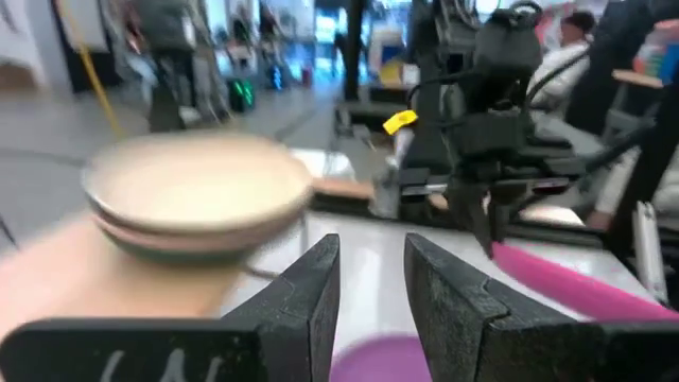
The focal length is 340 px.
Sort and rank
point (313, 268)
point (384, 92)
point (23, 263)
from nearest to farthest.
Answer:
1. point (313, 268)
2. point (23, 263)
3. point (384, 92)

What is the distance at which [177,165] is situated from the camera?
0.35 metres

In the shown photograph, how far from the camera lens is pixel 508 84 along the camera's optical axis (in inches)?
12.68

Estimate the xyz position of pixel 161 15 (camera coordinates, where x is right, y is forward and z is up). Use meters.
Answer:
(-1.799, 3.387, 1.784)

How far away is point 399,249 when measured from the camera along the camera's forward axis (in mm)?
578

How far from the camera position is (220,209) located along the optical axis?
0.949 feet

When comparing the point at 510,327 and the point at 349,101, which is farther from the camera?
the point at 349,101

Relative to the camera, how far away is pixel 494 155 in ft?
1.10

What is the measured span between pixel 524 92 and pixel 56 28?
5.84 metres

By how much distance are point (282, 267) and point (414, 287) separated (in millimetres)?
442

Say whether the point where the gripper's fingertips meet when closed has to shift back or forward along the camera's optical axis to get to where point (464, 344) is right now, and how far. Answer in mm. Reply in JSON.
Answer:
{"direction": "back", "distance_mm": 43}

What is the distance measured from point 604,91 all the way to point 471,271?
3643mm

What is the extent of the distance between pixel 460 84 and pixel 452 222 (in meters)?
0.34

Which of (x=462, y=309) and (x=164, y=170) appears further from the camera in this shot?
(x=164, y=170)

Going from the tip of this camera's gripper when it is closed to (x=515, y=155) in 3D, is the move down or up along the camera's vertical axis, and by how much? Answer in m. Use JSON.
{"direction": "up", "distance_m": 0.057}

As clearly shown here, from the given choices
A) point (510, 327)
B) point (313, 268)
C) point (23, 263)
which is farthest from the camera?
point (23, 263)

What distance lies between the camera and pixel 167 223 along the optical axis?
0.24m

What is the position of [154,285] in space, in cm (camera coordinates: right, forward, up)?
(-14.2, 25.7, -6.9)

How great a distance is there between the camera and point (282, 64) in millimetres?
4957

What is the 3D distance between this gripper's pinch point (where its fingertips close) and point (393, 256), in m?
0.46

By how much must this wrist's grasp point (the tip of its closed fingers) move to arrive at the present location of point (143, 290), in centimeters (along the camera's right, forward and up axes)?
(-15.7, 14.2, -5.2)

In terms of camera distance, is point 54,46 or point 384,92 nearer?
point 384,92

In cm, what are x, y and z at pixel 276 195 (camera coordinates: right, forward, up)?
(-6.1, 31.9, -0.1)

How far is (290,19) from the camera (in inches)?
186.20

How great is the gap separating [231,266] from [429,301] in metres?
0.23

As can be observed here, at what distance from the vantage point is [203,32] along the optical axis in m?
3.68

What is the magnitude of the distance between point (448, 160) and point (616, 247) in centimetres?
44.7
